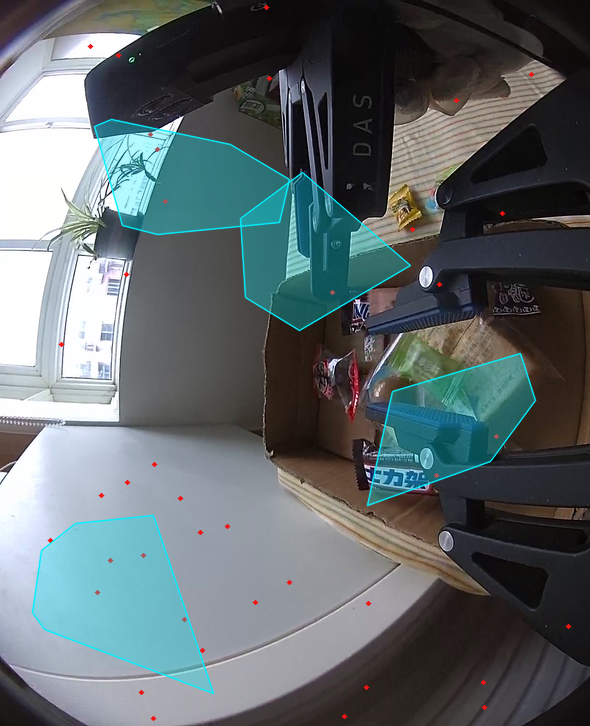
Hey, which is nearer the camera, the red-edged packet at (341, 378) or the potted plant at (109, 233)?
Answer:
the red-edged packet
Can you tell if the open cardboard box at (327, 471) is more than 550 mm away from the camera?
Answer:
no
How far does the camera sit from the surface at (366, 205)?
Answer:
about 77 mm
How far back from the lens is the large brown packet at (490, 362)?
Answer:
about 123 mm
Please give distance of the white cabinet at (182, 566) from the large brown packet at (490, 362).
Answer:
about 257 mm
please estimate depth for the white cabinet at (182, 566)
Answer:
about 167 mm
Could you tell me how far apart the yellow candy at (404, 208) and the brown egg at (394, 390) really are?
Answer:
about 162 mm
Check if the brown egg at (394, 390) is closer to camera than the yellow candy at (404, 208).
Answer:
yes
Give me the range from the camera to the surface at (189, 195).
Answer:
about 633 mm
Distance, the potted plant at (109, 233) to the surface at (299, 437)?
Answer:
about 679 mm
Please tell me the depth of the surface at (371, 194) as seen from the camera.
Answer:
about 73 mm
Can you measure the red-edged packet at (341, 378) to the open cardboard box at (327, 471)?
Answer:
about 80 mm
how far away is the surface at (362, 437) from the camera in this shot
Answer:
about 238 mm
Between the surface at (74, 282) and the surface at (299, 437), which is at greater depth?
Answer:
the surface at (74, 282)
